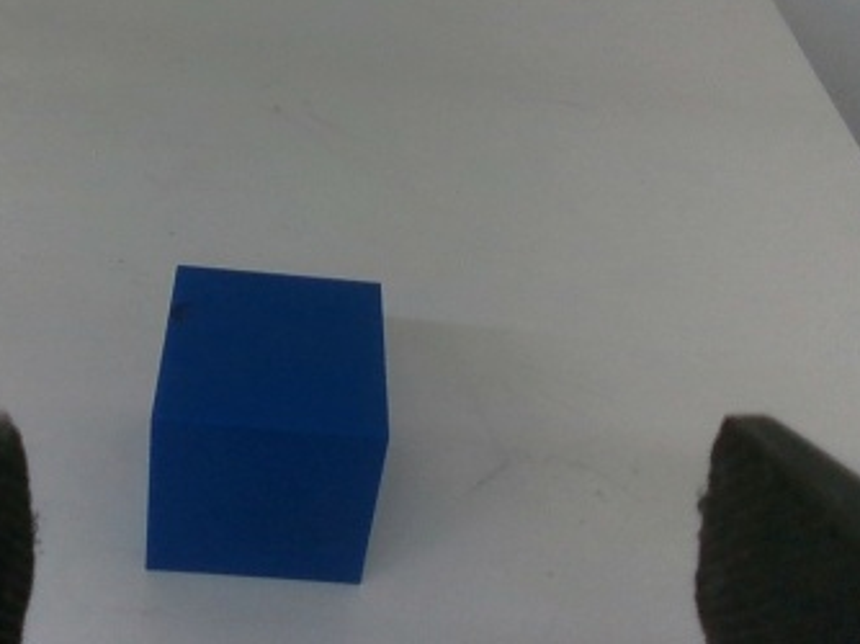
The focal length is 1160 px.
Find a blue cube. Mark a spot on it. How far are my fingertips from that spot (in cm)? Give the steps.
Where the fingertips would meet: at (366, 500), depth: about 11.9 cm
Blue cube: at (269, 410), depth: about 24.1 cm
Ahead = object depth - fingertip depth = 24.1 - 11.9 = 12.2 cm
Right of the fingertips: about -1.3 cm
Down from the fingertips: about 1.4 cm
Total distance = sqrt(ahead^2 + right^2 + down^2) = sqrt(12.2^2 + (-1.3)^2 + 1.4^2) = 12.3 cm
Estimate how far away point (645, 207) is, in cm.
41.2
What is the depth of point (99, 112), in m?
0.43
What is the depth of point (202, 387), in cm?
24.4
